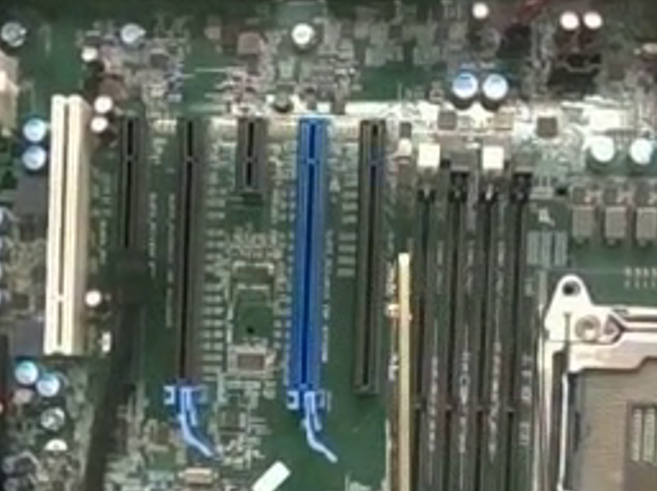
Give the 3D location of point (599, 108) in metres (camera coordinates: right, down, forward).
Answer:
(0.090, -0.044, 0.343)

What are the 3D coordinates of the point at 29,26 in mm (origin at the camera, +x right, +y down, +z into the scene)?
(-103, -74, 363)

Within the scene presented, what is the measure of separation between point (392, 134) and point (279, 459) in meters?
0.116

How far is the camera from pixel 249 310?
1.130ft

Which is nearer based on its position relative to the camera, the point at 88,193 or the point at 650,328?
the point at 650,328

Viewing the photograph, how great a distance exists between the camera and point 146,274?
336 millimetres

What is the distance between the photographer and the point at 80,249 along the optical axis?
1.122ft

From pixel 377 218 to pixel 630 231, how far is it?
84mm

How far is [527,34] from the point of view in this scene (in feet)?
1.100

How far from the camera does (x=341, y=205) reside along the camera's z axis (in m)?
0.346

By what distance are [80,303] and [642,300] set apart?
0.616 feet

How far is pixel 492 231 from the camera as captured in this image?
33.8cm

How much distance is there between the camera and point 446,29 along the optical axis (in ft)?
1.150

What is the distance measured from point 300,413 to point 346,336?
0.099 ft

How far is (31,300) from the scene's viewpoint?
13.77 inches

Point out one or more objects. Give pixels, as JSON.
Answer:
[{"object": "long thin green ram stick", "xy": [400, 443]}]
